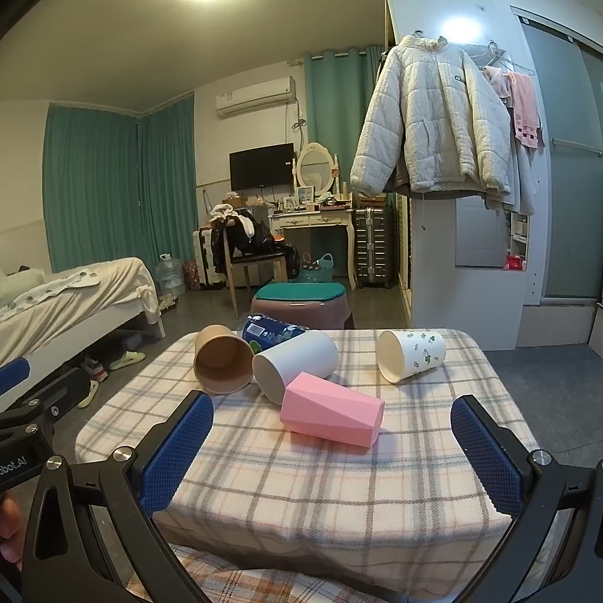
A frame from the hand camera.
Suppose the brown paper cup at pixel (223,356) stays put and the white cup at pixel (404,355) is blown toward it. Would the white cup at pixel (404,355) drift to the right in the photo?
No

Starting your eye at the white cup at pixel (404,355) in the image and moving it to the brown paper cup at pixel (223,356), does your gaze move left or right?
Left

